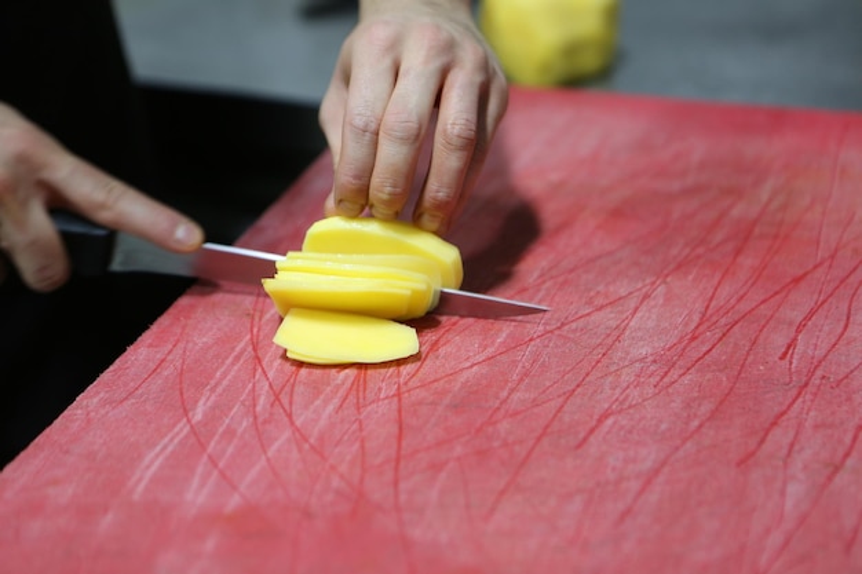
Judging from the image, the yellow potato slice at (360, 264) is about 0.07 meters long.
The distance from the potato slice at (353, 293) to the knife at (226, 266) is 0.09 meters.
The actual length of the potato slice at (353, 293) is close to 0.08 meters.
